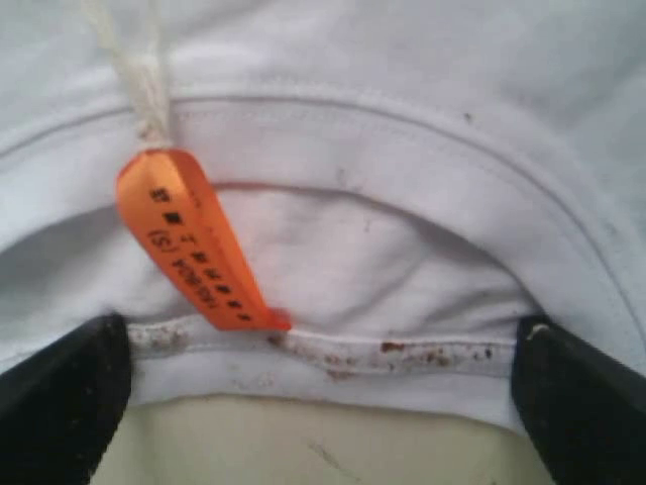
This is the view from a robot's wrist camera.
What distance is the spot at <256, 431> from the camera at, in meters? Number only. 0.114
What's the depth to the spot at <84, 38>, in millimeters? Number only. 81
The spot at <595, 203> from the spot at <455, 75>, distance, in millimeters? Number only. 36
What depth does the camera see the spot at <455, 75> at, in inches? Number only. 3.3
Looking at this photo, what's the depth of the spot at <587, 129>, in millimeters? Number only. 88
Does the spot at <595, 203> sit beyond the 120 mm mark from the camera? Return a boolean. false
